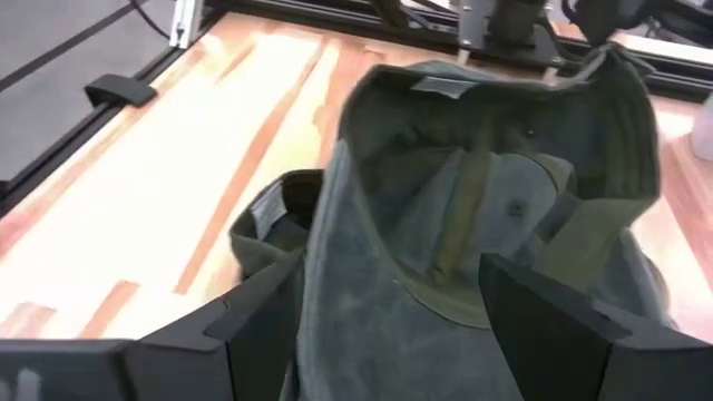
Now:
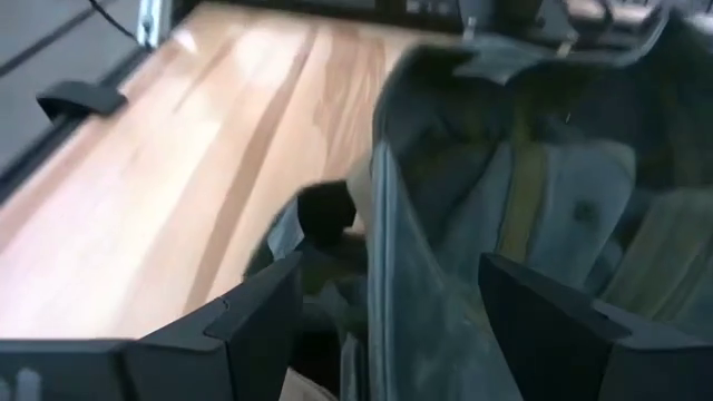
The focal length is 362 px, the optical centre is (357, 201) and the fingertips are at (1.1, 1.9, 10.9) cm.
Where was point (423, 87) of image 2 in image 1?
[389, 98]
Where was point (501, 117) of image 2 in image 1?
[468, 127]
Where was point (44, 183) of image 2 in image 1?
[85, 157]
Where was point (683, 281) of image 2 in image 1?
[581, 268]
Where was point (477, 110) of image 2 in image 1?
[445, 120]
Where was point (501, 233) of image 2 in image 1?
[446, 222]
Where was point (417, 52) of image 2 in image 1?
[375, 70]
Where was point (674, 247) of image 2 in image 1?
[581, 243]
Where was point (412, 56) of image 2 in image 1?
[372, 73]
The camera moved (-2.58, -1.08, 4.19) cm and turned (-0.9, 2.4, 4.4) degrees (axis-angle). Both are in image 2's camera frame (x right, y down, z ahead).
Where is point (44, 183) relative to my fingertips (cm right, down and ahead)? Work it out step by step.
Match in image 1: (85, 157)
Lens distortion: small, but the point shifts too little to triangulate reliably
Depth by eye ≈ 22.9 cm
Right of the camera ≈ -20.1 cm
Down from the camera ≈ -1.2 cm
From the fingertips = (right, down, depth) - fingertips = (-20.1, -1.2, 22.9) - (1.1, 1.9, 10.9) = (-21.2, -3.1, 12.0) cm
Between the fingers? no
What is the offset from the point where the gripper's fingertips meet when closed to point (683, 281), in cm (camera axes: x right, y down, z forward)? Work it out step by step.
Match in image 1: (581, 268)
Lens distortion: small
With the camera's turn undone = (581, 268) rotated by (0.9, -2.4, -4.4) degrees = (564, 244)
Shift in x = 564 - 683 = -119 px
Pixels from centre = 564 - 357 = 207 px
Depth = (focal length × move right - pixels from centre × move ahead) / shift = (362 × (-2.58) - 207 × 4.19) / (-119) = (-933.96 - 867.33) / (-119) = -1801.29 / (-119) = 15.1 cm
Right of the camera ≈ 13.8 cm
Down from the camera ≈ 3.4 cm
From the fingertips = (right, down, depth) - fingertips = (13.8, 3.4, 15.1) - (1.1, 1.9, 10.9) = (12.7, 1.5, 4.2) cm
Between the fingers? no
